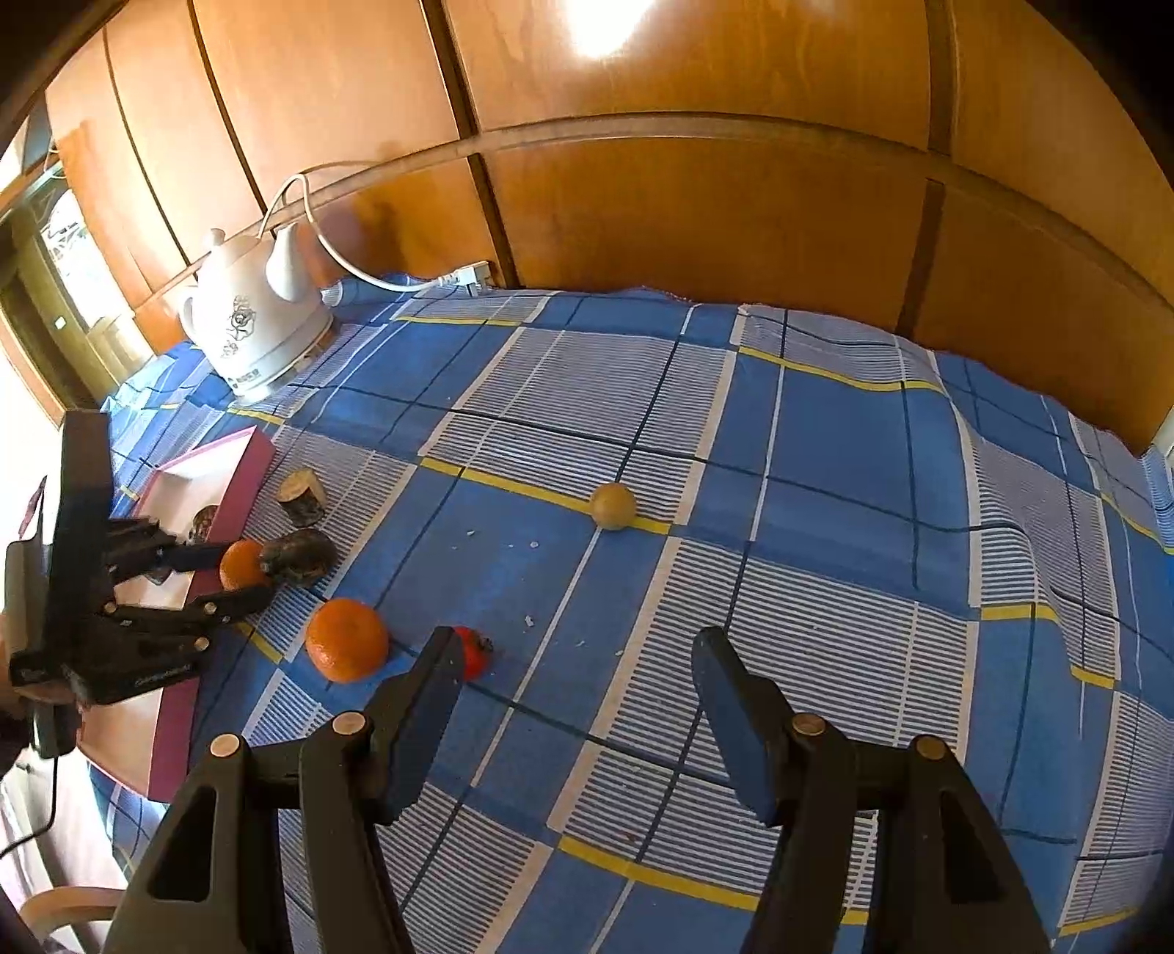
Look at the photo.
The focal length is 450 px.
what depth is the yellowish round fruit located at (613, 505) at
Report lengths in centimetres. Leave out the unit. 22.2
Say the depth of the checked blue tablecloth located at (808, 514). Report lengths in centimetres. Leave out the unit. 21.6
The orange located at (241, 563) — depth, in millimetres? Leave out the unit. 217
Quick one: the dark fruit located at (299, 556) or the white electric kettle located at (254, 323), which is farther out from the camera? white electric kettle
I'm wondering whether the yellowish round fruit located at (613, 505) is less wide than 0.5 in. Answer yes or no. No.
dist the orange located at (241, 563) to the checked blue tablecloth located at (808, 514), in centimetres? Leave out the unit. 32.7
